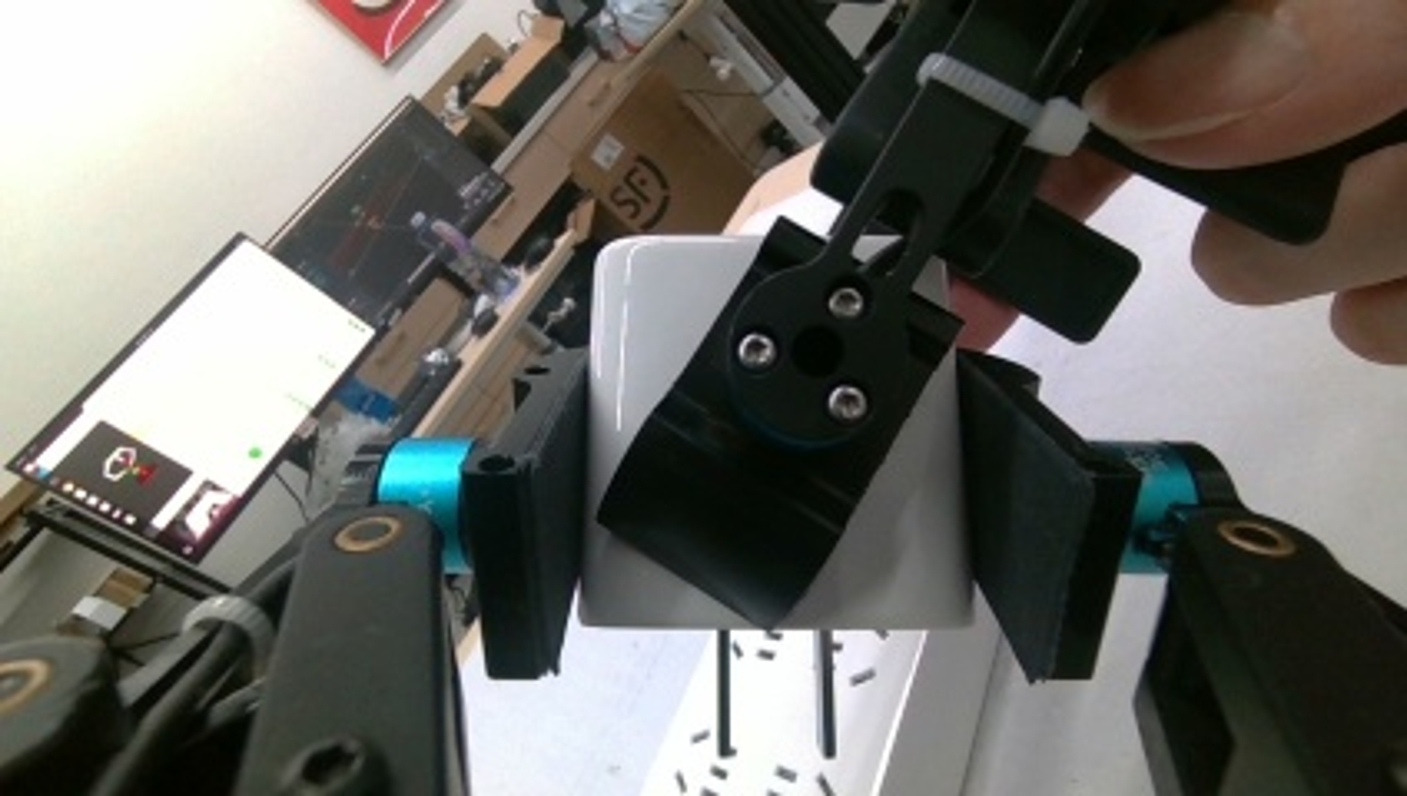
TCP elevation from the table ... 11.9 centimetres
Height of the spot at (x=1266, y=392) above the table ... 0.0 centimetres
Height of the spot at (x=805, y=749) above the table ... 2.9 centimetres
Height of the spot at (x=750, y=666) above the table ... 2.9 centimetres
